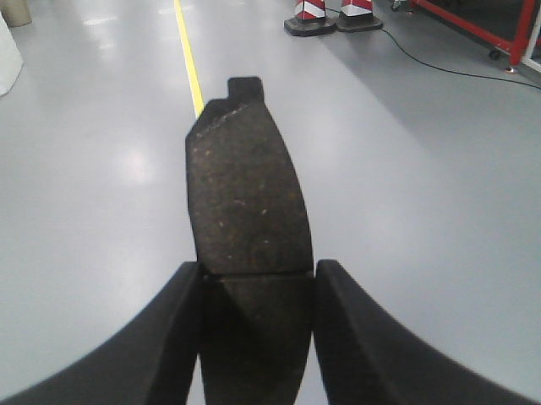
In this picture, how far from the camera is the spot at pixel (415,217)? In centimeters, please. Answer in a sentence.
Relative to the camera, the spot at pixel (415,217) sits at a depth of 139 cm.
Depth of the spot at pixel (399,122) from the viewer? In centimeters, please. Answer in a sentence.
The z-distance from the camera to the spot at pixel (399,122) is 184 cm.
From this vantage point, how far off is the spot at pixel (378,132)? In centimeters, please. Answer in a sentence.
Seen from the camera, the spot at pixel (378,132) lies at a depth of 179 cm.
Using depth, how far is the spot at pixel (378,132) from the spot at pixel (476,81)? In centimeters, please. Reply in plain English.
Straight-line distance, the spot at pixel (378,132) to the spot at pixel (476,81): 73 cm.
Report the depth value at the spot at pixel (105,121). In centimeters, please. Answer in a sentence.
Seen from the camera, the spot at pixel (105,121) lies at a depth of 200 cm.
